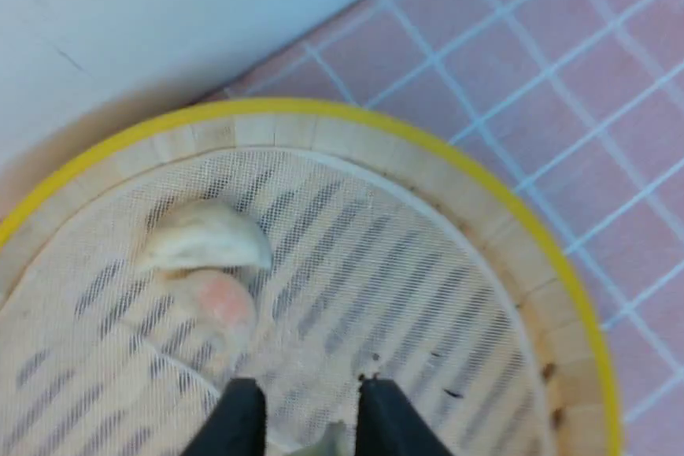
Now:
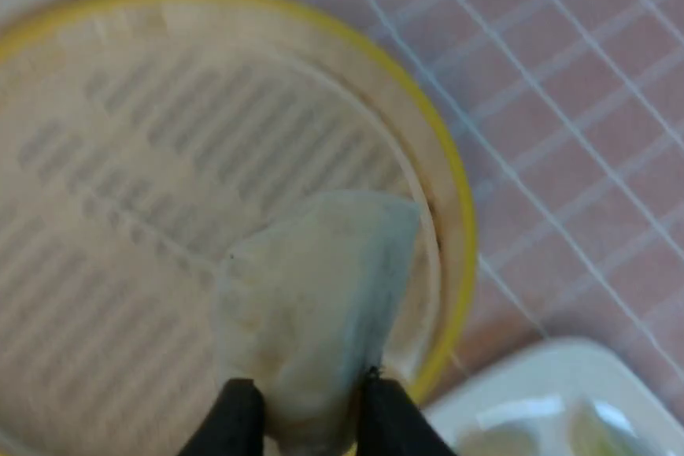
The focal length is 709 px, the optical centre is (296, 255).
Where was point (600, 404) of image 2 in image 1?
out of view
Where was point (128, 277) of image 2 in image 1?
hidden
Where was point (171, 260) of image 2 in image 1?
hidden
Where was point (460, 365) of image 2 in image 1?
out of view
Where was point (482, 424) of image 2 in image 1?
out of view
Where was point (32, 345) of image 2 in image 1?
out of view
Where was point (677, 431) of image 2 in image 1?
out of view
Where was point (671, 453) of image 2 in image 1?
out of view
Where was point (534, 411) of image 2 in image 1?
out of view
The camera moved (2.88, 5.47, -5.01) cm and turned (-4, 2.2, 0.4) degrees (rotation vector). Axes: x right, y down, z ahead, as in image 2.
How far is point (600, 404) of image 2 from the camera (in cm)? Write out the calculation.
Same point in image 1: out of view, so can't triangulate
Estimated depth ~ 35.2 cm
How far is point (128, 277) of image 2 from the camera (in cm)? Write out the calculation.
Same point in image 1: hidden, so can't triangulate
Estimated depth ~ 33.3 cm
